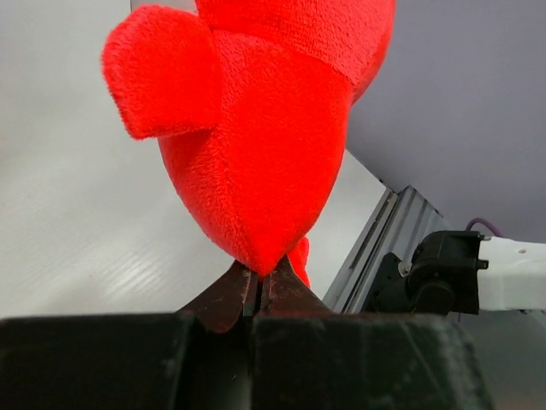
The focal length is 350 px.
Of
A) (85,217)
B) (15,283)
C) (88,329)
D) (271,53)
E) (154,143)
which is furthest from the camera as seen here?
(154,143)

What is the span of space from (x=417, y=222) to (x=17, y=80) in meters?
0.603

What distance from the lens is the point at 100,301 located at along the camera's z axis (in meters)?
0.296

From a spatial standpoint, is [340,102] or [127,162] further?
[127,162]

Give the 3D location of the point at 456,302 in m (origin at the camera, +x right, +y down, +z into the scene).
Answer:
(0.186, 0.099, 0.345)

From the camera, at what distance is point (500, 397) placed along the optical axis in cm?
47.6

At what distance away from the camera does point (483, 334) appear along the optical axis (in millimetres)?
536

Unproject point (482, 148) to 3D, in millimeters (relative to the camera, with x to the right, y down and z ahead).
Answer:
(346, -93, 567)

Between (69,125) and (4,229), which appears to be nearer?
(4,229)

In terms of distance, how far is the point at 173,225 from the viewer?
373 mm

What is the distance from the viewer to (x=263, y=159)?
103mm

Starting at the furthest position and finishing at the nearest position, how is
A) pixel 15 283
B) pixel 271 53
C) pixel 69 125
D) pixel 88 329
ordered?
pixel 69 125 > pixel 15 283 > pixel 271 53 > pixel 88 329

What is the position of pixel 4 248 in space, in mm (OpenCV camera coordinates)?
(-218, 35, 284)

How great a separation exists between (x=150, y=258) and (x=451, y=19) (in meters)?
0.524

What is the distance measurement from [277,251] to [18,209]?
0.297 metres

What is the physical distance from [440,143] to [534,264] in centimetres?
33.7

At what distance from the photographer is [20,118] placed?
1.158 feet

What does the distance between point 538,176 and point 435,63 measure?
0.242 metres

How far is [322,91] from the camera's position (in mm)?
106

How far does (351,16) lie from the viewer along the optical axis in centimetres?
10.7

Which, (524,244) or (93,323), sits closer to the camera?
(93,323)

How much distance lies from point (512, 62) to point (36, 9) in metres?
0.640

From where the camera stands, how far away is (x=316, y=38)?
0.103 metres
